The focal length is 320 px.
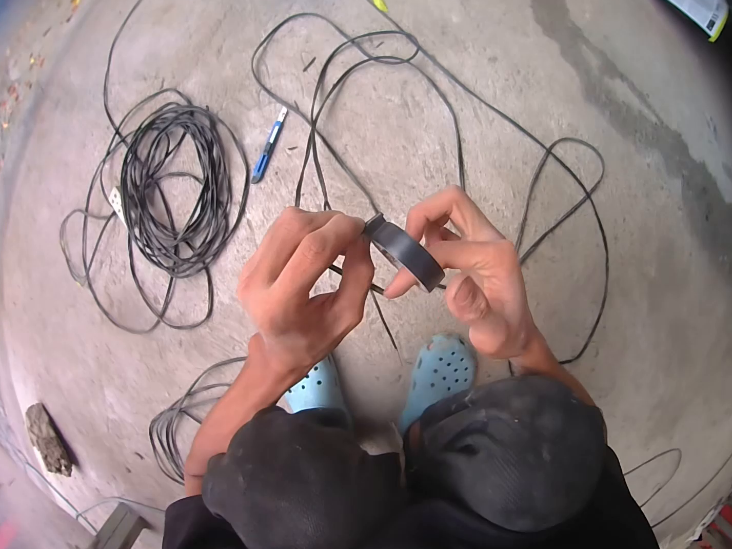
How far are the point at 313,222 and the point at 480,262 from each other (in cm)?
11.0

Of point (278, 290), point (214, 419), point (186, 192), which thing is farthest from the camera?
point (186, 192)

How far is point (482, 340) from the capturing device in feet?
0.587

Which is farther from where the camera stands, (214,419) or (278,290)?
(214,419)

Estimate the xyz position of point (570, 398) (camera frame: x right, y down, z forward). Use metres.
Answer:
(0.143, 0.086, 0.176)

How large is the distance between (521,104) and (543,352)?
536 mm

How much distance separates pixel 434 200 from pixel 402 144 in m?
0.377

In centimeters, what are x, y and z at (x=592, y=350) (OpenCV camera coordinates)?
(52.3, 17.1, 58.0)

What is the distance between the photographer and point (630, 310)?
1.836 feet

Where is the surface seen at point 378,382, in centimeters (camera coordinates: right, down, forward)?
(2.3, 21.2, 59.6)

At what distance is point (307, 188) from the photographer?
0.553 meters

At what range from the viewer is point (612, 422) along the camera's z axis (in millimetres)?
570

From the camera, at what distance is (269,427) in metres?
0.184

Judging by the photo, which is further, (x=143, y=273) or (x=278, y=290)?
(x=143, y=273)

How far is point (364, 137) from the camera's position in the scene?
539mm

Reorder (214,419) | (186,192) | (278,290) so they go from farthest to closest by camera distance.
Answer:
(186,192) > (214,419) > (278,290)

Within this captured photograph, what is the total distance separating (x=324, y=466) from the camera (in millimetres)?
158

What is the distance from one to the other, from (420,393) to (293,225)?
461 millimetres

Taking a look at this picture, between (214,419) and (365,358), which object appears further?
(365,358)

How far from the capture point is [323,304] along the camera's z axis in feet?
0.679

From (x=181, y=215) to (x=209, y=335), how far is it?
0.253m

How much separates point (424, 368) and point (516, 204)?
0.358 meters

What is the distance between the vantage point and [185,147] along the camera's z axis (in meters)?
0.538
